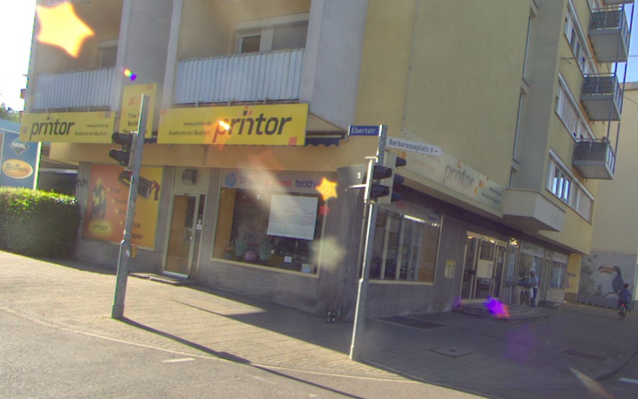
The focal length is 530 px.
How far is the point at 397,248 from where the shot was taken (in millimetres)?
13832

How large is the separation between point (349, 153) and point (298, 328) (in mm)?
3658

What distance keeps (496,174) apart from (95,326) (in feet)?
37.4

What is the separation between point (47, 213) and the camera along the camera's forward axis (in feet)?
53.9

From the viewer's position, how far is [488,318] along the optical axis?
51.4 ft

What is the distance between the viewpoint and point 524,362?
9.35 m

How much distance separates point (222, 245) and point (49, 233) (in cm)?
587

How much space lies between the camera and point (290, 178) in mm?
12386

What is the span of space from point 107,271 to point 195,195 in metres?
3.40

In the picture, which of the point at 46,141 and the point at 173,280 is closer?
the point at 173,280

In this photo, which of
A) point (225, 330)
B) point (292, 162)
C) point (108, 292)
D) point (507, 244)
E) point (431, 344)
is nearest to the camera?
point (225, 330)

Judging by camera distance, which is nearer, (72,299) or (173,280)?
(72,299)

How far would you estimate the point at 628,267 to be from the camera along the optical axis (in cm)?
3431

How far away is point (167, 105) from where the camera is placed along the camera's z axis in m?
12.6

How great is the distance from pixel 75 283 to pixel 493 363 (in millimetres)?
8626

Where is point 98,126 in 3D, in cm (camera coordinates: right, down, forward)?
(-529, -166, 1396)

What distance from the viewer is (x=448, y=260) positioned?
1573 centimetres

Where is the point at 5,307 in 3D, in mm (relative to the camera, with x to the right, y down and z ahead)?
(-5035, 1719, 9163)

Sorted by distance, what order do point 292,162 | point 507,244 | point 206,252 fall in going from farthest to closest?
1. point 507,244
2. point 206,252
3. point 292,162

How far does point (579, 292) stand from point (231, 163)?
31.8 m

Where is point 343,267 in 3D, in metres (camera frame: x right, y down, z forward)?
(0.52, 1.40, 11.16)

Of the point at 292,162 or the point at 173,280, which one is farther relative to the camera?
the point at 173,280

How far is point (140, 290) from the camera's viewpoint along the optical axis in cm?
1174
